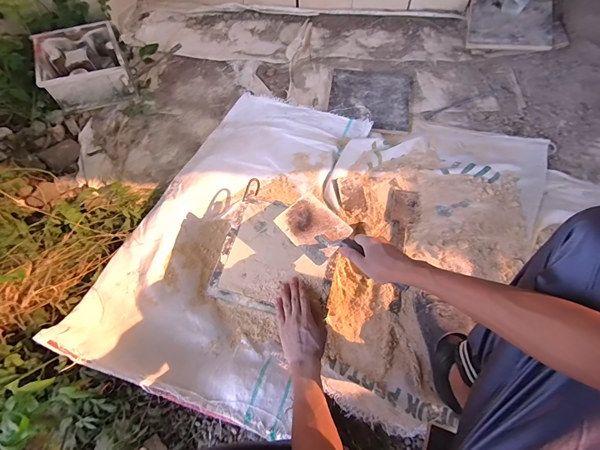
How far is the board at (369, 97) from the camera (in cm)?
95.8
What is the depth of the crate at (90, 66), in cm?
95.4
